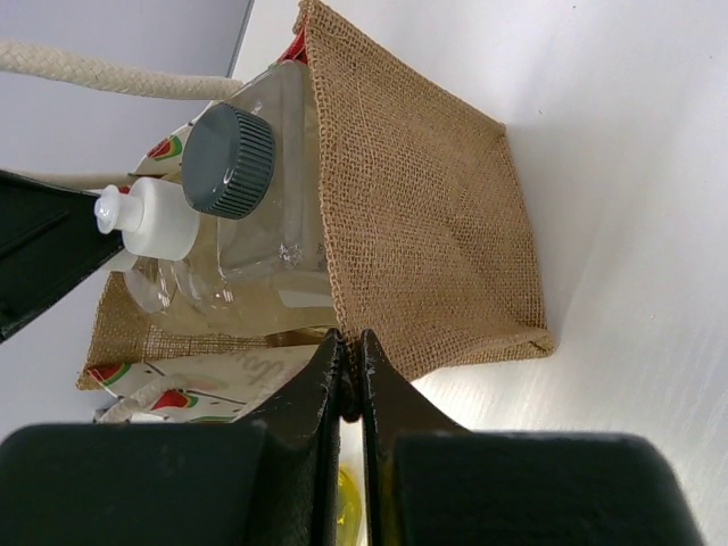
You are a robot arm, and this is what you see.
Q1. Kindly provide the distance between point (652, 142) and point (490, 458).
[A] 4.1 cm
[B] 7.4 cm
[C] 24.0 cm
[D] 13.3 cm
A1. C

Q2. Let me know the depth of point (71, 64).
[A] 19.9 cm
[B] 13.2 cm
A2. B

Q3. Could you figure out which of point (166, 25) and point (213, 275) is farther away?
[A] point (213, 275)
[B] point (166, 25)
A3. B

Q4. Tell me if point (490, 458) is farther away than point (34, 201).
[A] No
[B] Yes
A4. A

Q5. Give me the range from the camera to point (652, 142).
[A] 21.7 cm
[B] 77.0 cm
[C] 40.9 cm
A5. A

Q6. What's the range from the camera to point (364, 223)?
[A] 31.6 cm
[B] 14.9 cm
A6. B

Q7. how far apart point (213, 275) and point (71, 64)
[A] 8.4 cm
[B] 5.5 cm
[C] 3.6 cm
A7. A

